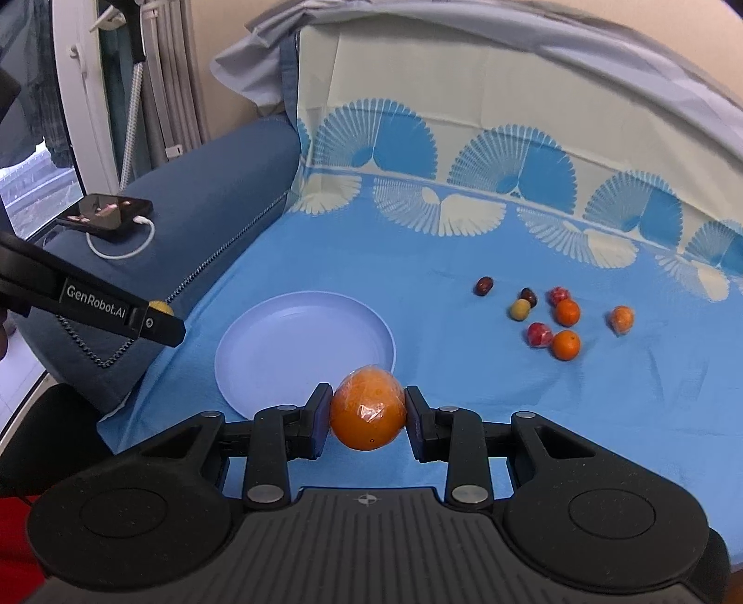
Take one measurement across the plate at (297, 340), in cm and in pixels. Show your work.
Actual span ≈ 20.1 cm
Edges: (215, 379), (379, 316)
Span in pixels = √((379 − 215)² + (379 − 316)²) = 176 px
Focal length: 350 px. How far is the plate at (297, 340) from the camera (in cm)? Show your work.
Distance = focal length × actual span / span in pixels = 350 × 20.1 / 176 = 40.0 cm
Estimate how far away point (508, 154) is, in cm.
61.5
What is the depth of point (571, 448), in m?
0.072
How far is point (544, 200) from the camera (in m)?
0.639
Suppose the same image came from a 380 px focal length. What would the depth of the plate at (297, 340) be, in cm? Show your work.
Distance = focal length × actual span / span in pixels = 380 × 20.1 / 176 = 43.4 cm
